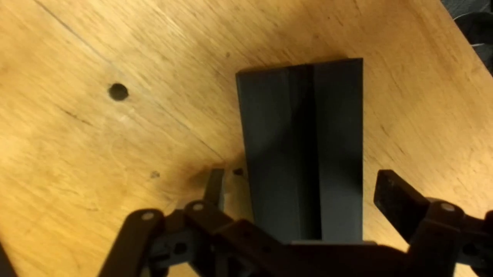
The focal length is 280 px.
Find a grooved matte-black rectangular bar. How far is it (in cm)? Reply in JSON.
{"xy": [337, 76], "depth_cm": 13.7}
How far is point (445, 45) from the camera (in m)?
0.15
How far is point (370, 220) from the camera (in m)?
0.19
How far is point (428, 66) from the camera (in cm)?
15.7
